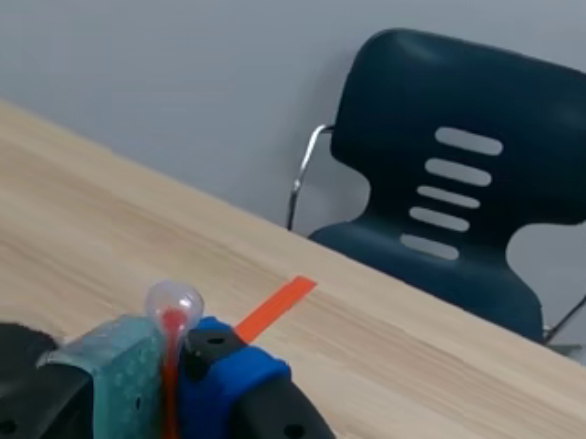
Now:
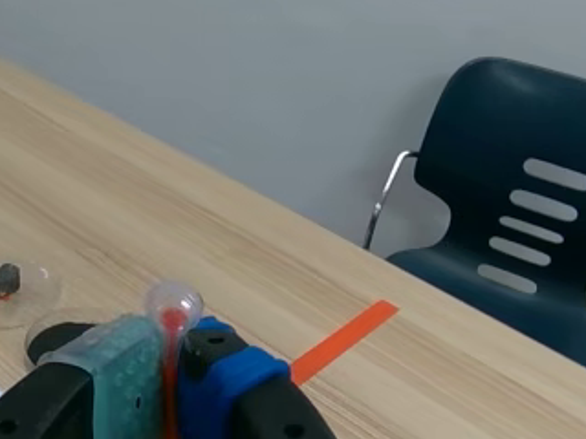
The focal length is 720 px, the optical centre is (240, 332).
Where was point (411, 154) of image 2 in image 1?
[326, 129]
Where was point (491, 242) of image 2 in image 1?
[411, 212]
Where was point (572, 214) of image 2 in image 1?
[486, 179]
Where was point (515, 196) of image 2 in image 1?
[430, 165]
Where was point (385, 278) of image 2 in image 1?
[309, 257]
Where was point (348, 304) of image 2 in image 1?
[271, 284]
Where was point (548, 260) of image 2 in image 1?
[467, 226]
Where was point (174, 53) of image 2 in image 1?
[79, 40]
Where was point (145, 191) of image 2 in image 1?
[53, 182]
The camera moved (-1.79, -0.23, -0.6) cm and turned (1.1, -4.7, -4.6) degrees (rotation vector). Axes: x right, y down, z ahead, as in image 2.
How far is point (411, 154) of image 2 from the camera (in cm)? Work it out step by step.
Same point in image 1: (326, 129)
Lens distortion: small
Corrected for the turn = (326, 129) rotated by (-1.1, 4.7, 4.6) degrees = (402, 151)
Parallax in x = 402 − 411 = -9 px, too small to triangulate
Estimated depth ≈ 119.9 cm
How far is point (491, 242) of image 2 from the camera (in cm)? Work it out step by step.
Same point in image 1: (411, 212)
Lens distortion: small
Corrected for the turn = (411, 212) rotated by (-1.1, 4.7, 4.6) degrees = (483, 240)
Parallax in x = 483 − 491 = -8 px, too small to triangulate
Estimated depth ≈ 128.0 cm
